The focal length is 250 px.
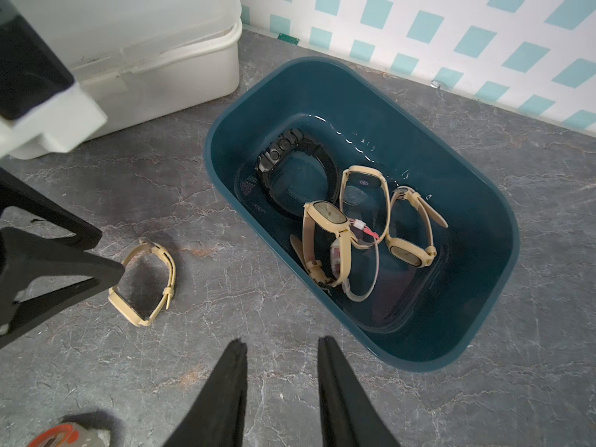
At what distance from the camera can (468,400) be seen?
0.758ft

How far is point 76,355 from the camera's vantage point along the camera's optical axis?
199mm

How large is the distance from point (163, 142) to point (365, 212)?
0.754 ft

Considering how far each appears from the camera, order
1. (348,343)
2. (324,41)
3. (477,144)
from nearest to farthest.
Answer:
(348,343) < (477,144) < (324,41)

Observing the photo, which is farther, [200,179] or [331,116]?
[331,116]

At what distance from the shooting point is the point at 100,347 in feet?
0.667

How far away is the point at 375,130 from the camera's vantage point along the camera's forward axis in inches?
10.17

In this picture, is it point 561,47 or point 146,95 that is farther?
point 561,47

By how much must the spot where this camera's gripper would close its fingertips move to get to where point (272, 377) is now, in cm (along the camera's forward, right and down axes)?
(11.9, -1.6, 7.4)

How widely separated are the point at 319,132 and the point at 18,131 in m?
0.243

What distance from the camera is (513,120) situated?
1.077ft

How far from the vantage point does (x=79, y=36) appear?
0.182 metres

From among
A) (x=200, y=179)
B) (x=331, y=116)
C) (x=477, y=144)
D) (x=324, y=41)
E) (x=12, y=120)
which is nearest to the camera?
(x=12, y=120)

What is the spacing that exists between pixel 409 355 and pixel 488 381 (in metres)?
0.114

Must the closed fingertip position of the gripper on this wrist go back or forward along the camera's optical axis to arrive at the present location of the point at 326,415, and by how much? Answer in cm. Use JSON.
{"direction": "back", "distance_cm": 1.7}

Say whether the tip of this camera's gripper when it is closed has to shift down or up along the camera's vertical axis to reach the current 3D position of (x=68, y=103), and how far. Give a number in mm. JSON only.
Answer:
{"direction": "up", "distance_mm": 99}

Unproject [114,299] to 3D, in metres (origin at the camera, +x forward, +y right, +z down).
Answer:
(0.185, -0.143, 0.055)

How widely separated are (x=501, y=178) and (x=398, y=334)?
213 mm

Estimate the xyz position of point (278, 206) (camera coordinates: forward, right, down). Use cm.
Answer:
(23.3, -2.0, -1.6)

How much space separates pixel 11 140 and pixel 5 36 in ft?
0.118

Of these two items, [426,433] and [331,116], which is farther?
[331,116]

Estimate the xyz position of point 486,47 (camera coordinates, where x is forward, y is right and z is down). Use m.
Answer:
(0.309, 0.223, -0.196)

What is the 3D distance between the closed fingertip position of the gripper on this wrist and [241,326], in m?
0.139

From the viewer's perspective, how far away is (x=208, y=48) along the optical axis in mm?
221

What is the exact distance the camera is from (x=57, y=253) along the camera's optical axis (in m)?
0.129

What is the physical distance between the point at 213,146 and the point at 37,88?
0.112 meters

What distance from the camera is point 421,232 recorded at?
0.871ft
